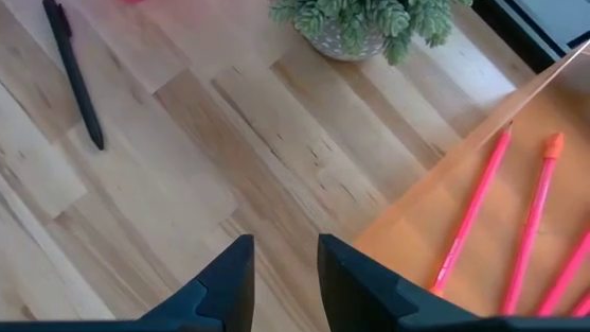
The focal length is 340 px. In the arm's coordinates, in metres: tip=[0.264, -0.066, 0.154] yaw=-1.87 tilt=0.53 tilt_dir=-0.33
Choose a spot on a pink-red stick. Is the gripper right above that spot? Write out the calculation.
Pink-red stick: at (503, 140)
Going straight down, the gripper lands at: (267, 247)
Gap right in the picture ≈ 0.203 m
Gap up in the picture ≈ 0.091 m
Picture right, in the arm's axes = (cos(yaw), sin(yaw)) = (cos(-1.87), sin(-1.87)) = (-0.295, -0.956)
Picture up, in the arm's axes = (-sin(yaw), cos(yaw)) = (0.956, -0.295)
Move = gap right × picture right + gap up × picture up = 0.203 × (-0.295, -0.956) + 0.091 × (0.956, -0.295) = (0.027, -0.221) m
New position = tip + move = (0.264, -0.066) + (0.027, -0.221) = (0.291, -0.287) m
Distance to move = √(0.027² + (-0.221)²) = 0.223 m
Lined up (within 0.02 m)? 0.223 ≥ 0.02, so no
